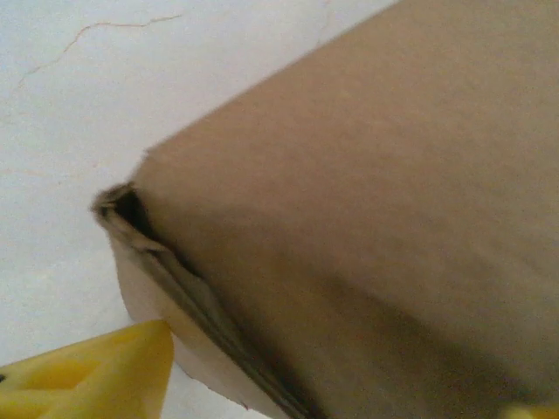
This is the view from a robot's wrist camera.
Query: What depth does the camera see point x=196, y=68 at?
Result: Somewhere near 254 millimetres.
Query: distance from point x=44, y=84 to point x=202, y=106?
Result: roughly 95 millimetres
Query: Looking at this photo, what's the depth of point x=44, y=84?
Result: Maybe 208 millimetres.
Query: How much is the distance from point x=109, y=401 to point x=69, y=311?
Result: Close to 134 millimetres.
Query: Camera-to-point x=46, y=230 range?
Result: That's 181 millimetres.
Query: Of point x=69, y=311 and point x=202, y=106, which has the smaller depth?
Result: Point x=69, y=311, by the look of it.
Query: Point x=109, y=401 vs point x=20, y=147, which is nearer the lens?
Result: Point x=109, y=401 is in front.
